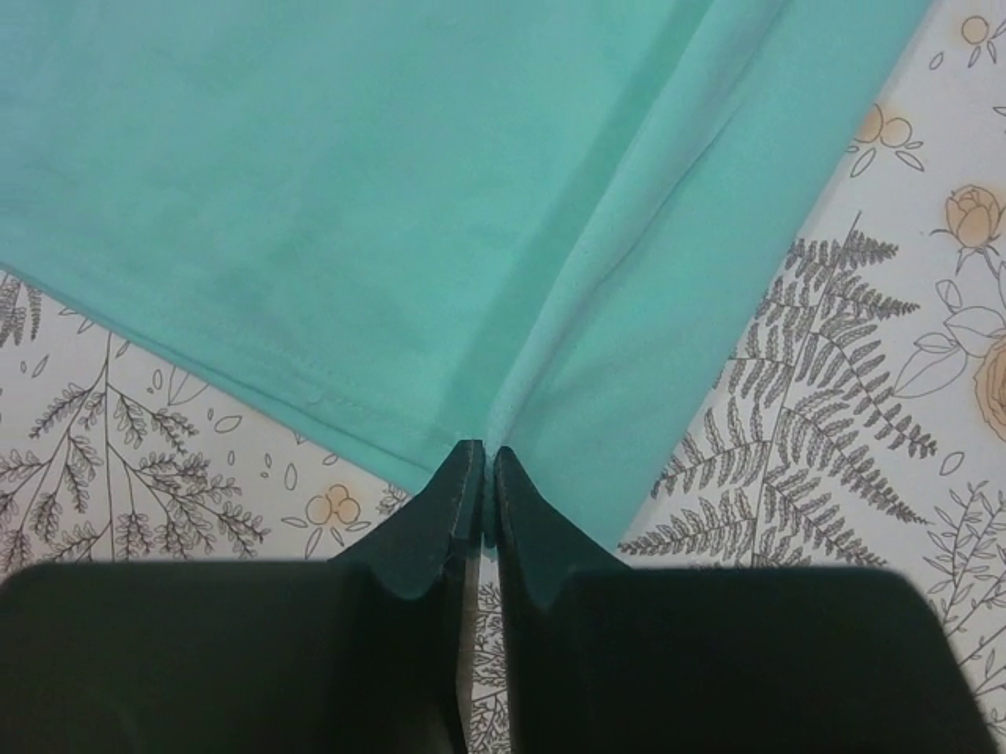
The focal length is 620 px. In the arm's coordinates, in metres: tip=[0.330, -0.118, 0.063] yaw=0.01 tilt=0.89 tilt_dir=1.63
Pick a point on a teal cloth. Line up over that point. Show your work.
Teal cloth: pixel (420, 226)
Spot straight below the gripper: (484, 457)
Gap right in the picture ≈ -0.024 m
Gap up in the picture ≈ 0.068 m
Picture right, in the arm's axes = (cos(yaw), sin(yaw)) = (cos(0.01), sin(0.01)) = (1.000, 0.010)
Picture up, in the arm's axes = (-sin(yaw), cos(yaw)) = (-0.010, 1.000)
Move = gap right · picture right + gap up · picture up = -0.024 · (1.000, 0.010) + 0.068 · (-0.010, 1.000) = (-0.025, 0.068) m
Target = tip + move = (0.330, -0.118) + (-0.025, 0.068) = (0.305, -0.050) m
Length of the move = √((-0.025)² + 0.068²) = 0.072 m
Lined up before moving (within 0.02 m)? 0.072 ≥ 0.02, so no
